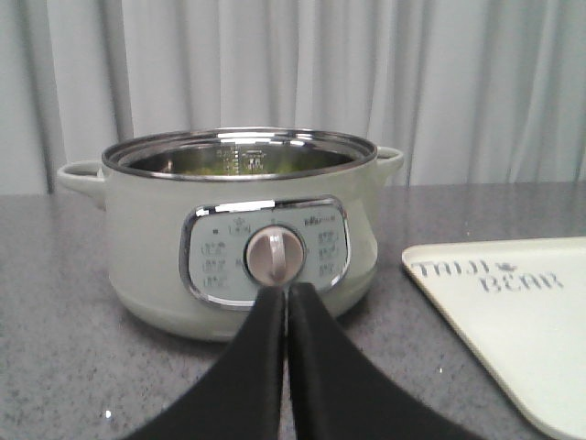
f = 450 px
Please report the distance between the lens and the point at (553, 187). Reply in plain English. The range from the camera to the point at (553, 187) is 78.6 centimetres.
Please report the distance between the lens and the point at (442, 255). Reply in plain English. The range from the camera to the point at (442, 255) is 49.8 centimetres.
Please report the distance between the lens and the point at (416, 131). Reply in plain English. The range from the camera to the point at (416, 131) is 78.3 centimetres.
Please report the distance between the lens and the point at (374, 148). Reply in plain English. The range from the camera to the point at (374, 148) is 39.0 centimetres.
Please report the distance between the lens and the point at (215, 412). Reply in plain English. The range from the camera to the point at (215, 412) is 6.5 centimetres.
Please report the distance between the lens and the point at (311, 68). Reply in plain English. The range from the camera to the point at (311, 68) is 72.8 centimetres.
